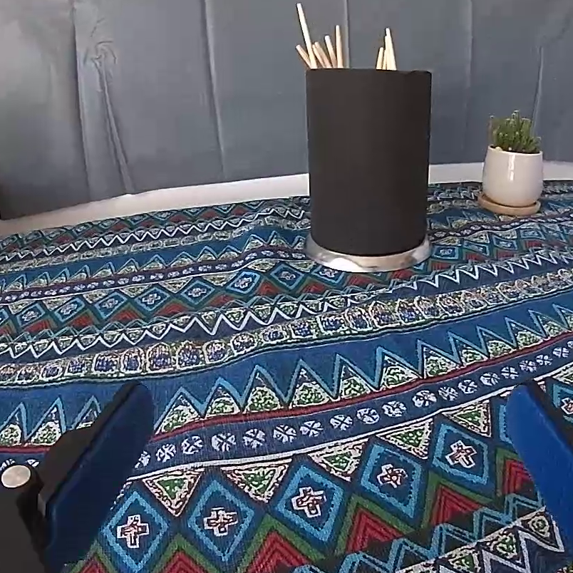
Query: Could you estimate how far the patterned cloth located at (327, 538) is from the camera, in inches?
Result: 5.7
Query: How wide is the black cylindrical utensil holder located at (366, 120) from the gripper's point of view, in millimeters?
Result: 100
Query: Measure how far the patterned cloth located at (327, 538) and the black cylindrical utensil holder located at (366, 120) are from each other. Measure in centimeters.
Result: 27.7
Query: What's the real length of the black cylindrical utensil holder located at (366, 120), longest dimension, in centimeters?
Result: 16.1
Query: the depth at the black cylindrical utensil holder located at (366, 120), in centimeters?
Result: 32.0
